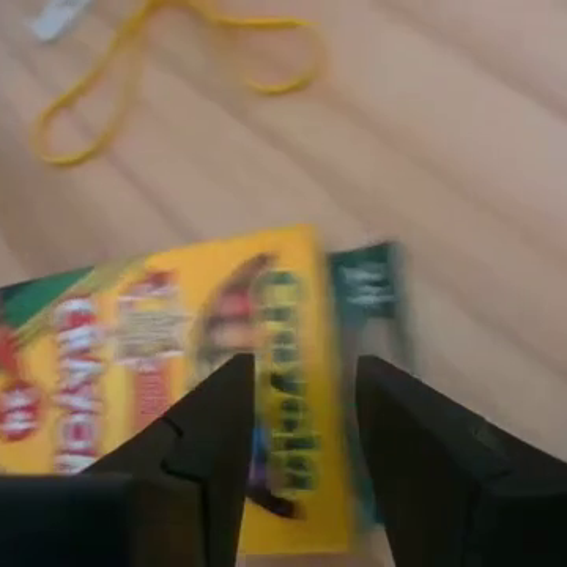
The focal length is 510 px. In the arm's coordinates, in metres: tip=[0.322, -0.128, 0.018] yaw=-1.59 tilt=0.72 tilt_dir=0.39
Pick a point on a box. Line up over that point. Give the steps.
Box: at (163, 370)
Where the gripper would land: (316, 373)
Gap right in the picture ~ -0.037 m
Gap up in the picture ~ 0.002 m
Picture right, in the arm's axes = (cos(yaw), sin(yaw)) = (cos(-1.59), sin(-1.59)) = (-0.019, -1.000)
Picture up, in the arm's axes = (-sin(yaw), cos(yaw)) = (1.000, -0.019)
Move = gap right * picture right + gap up * picture up = -0.037 * (-0.019, -1.000) + 0.002 * (1.000, -0.019) = (0.003, 0.037) m
Target = tip + move = (0.322, -0.128) + (0.003, 0.037) = (0.325, -0.091) m
Distance to move = sqrt(0.003**2 + 0.037**2) = 0.037 m
Already lined up (within 0.02 m)? 0.037 >= 0.02, so no
